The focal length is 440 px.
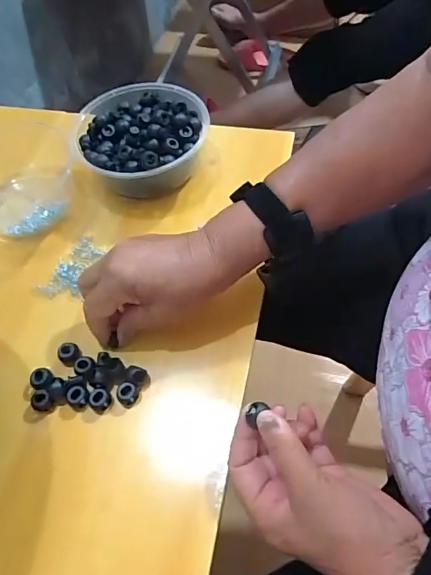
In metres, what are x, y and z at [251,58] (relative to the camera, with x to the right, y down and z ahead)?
(0.117, -0.732, 1.375)

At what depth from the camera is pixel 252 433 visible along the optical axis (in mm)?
317

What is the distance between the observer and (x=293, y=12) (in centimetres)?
131.3

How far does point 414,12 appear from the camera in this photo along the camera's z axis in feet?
2.691

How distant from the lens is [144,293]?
340 mm

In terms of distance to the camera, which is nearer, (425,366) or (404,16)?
(425,366)

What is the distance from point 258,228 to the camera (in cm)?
33.5

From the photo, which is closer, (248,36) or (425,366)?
(425,366)

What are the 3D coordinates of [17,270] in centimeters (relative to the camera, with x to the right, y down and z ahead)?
(-19.8, -1.8, 44.6)

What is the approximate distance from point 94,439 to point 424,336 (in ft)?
0.845

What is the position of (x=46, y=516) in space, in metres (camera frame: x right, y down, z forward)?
(-0.123, 0.165, 0.334)

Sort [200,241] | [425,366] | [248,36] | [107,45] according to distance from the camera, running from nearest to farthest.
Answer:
[425,366] → [200,241] → [107,45] → [248,36]

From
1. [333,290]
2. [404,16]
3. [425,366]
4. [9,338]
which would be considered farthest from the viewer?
[404,16]

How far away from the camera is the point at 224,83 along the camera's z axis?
144.3 cm

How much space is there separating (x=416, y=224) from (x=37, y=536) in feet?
1.349

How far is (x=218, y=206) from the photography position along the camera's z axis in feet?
1.565

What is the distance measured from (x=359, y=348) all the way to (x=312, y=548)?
24.3cm

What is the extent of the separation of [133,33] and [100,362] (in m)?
1.266

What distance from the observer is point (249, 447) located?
0.315 metres

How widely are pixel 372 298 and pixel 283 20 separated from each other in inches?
47.93

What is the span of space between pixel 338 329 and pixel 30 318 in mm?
310

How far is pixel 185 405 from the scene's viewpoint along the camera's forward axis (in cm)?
37.5

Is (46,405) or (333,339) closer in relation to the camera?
(46,405)
